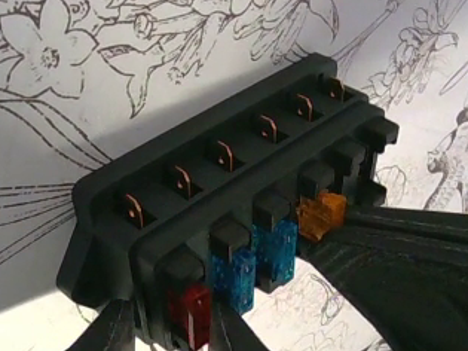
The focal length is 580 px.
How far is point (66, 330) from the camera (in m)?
0.162
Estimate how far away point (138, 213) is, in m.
0.137
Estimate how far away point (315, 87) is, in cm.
17.5
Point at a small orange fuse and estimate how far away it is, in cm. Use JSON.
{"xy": [320, 214], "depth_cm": 15.6}
